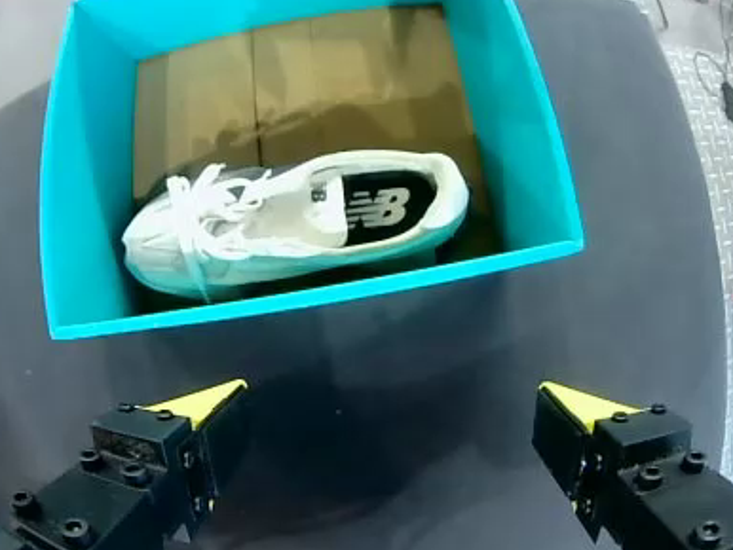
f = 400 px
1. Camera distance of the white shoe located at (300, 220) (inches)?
10.4
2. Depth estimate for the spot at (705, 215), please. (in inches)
14.3
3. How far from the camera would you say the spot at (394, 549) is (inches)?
13.9
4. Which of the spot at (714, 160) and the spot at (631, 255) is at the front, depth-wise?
spot at (631, 255)
